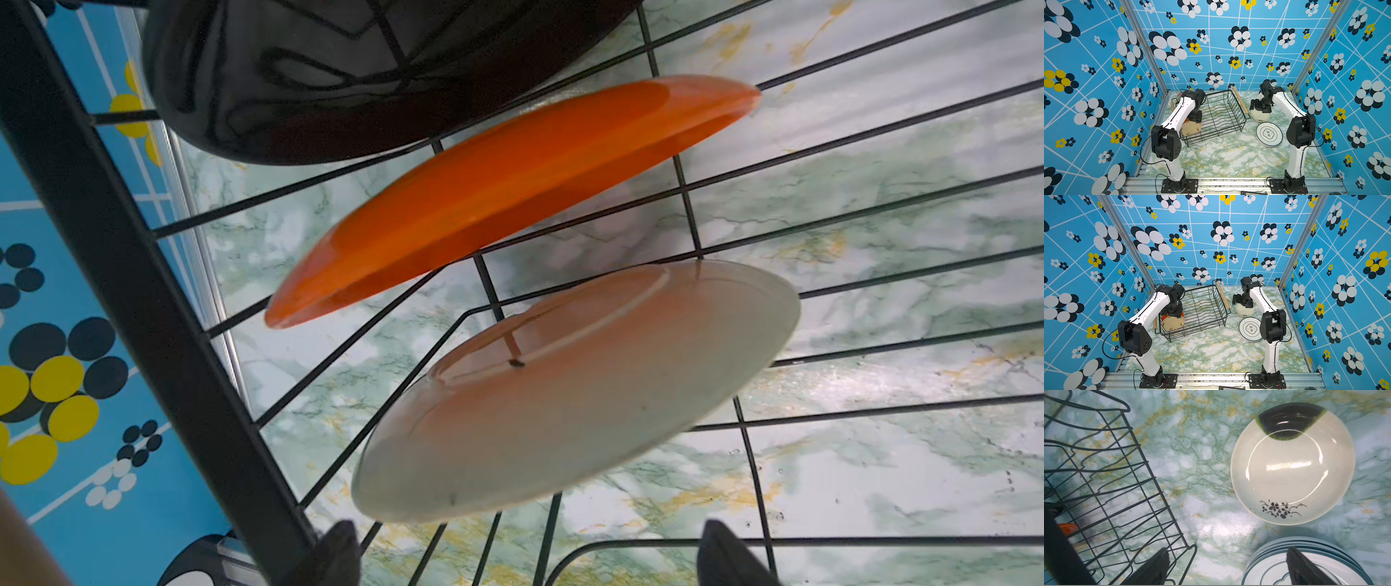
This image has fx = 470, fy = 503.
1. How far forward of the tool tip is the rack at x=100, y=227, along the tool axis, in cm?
4.2 cm.
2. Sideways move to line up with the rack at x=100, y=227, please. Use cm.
Left: 9.8 cm.
